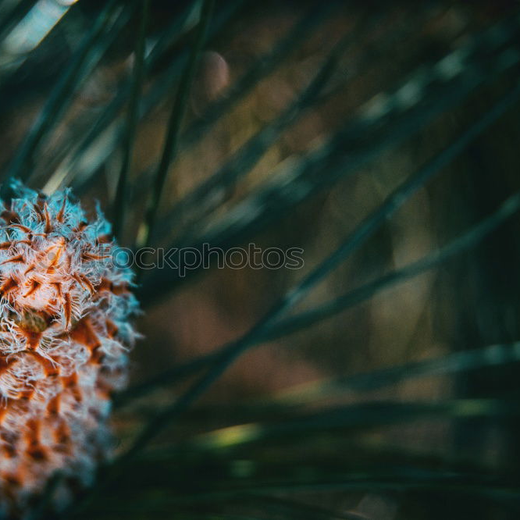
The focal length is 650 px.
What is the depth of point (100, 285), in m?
0.07
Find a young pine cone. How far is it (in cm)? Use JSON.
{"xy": [17, 347], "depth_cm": 6.2}
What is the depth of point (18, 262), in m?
0.06
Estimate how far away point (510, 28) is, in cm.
9.0
